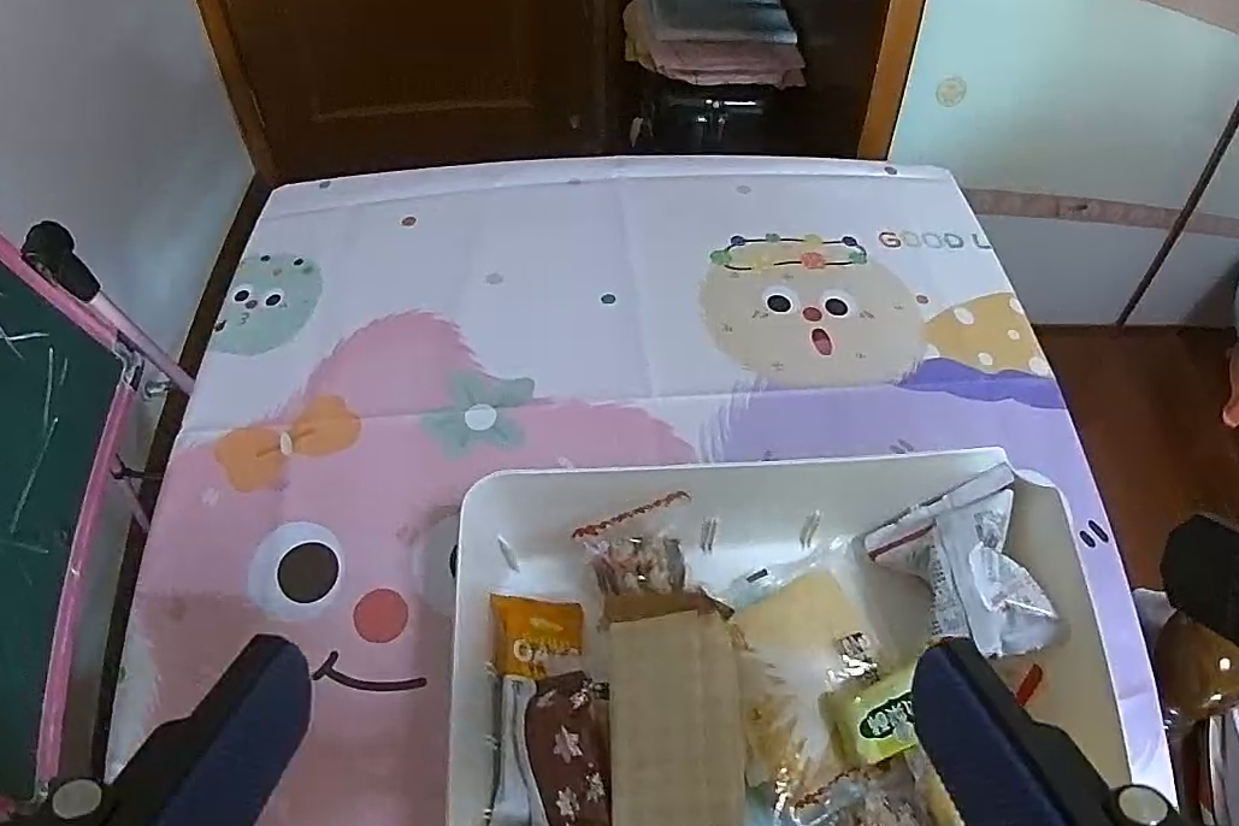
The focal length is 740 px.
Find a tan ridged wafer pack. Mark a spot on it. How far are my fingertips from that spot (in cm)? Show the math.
Where the fingertips would meet: at (600, 630), depth ~ 13.1 cm
Tan ridged wafer pack: at (674, 748), depth ~ 30.4 cm
Forward = object depth - fingertip depth = 30.4 - 13.1 = 17.3 cm
Right of the fingertips ~ 3.2 cm
Down from the fingertips ~ 10.2 cm
Distance = sqrt(forward**2 + right**2 + down**2) = sqrt(17.3**2 + 3.2**2 + 10.2**2) = 20.3 cm
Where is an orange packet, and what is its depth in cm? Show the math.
Location: (536, 639)
Opposite edges: (495, 634), (581, 642)
Size in the image = sqrt((581 - 495)**2 + (642 - 634)**2) = 86 px
Physical size ~ 4.5 cm
Depth = focal length * physical size / size in the image = 740 * 4.5 / 86 = 38.7 cm
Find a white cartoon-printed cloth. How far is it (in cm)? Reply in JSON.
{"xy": [560, 248], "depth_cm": 57.4}
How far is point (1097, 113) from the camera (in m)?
0.94
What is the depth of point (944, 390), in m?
0.49
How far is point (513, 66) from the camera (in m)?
1.46
